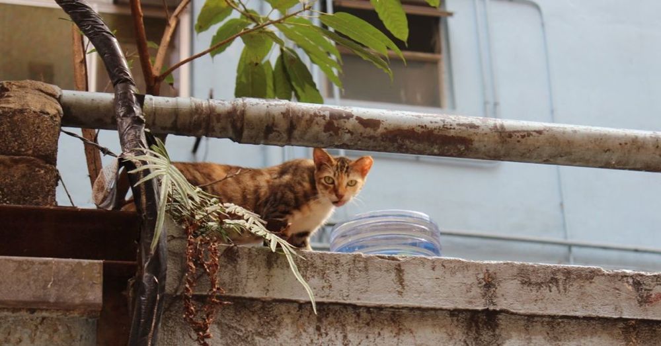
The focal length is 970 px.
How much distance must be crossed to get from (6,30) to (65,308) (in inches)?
251

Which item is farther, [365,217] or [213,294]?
[365,217]

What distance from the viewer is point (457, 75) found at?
9164mm

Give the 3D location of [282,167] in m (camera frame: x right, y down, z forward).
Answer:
(-0.23, -0.03, 4.73)

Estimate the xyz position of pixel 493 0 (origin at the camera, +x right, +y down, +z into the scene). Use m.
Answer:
(1.58, -1.67, 9.43)

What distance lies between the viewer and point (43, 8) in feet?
26.2

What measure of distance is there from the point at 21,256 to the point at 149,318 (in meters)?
0.41

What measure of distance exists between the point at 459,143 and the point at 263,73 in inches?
40.8

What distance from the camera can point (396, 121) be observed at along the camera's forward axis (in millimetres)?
2760

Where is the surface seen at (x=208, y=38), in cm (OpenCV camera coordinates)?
(-104, -114, 826)

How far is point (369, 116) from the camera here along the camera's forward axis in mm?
2760

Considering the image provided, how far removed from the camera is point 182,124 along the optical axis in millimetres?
2674

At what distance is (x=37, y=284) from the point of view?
213 cm

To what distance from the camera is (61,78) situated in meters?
7.99

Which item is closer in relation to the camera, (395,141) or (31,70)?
(395,141)

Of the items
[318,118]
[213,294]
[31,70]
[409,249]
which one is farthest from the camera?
[31,70]

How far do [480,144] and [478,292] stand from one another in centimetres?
48

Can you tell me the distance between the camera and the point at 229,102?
2.71 meters

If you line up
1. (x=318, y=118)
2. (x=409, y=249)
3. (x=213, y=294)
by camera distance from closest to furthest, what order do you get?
(x=213, y=294) → (x=318, y=118) → (x=409, y=249)

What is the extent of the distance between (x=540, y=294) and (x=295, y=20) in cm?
128

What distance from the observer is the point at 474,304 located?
98.7 inches

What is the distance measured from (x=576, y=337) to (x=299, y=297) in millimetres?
753

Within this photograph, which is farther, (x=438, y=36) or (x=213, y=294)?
(x=438, y=36)
